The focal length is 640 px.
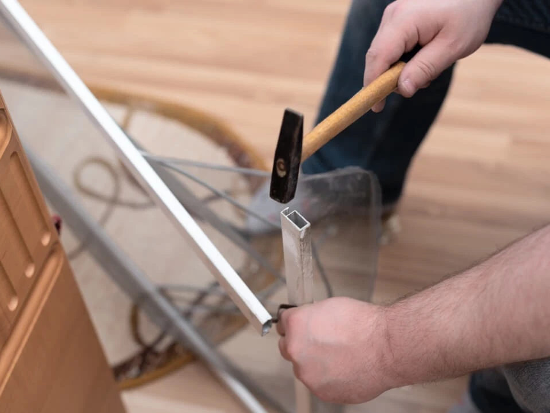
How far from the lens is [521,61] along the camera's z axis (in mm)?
1373

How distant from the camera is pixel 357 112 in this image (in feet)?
1.64

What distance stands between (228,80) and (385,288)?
61cm

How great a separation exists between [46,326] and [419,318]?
32cm

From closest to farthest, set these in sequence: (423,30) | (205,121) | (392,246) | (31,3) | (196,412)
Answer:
(423,30) < (196,412) < (392,246) < (205,121) < (31,3)

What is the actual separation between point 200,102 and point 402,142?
52 centimetres

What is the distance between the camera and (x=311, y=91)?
135cm

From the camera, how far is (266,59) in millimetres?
1426

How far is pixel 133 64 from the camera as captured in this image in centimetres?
143

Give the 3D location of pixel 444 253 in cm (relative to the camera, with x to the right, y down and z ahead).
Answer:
(28, 8, 107)

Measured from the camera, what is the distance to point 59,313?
596mm

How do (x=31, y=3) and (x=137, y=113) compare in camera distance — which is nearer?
(x=137, y=113)

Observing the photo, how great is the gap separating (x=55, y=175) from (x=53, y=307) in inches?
15.0

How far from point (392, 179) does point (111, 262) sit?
0.45 m

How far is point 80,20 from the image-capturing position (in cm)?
155

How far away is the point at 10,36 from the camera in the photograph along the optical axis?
29.0 inches

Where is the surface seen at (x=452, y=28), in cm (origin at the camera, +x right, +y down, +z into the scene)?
(17, -17, 61)

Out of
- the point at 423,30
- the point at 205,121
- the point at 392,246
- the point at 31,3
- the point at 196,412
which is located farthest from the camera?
the point at 31,3

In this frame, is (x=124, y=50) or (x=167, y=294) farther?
(x=124, y=50)

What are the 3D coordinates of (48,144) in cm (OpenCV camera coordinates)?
(-32, -9, 91)

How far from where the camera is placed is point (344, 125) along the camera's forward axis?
19.4 inches

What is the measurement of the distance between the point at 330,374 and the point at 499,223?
2.17 feet

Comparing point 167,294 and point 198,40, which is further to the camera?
point 198,40
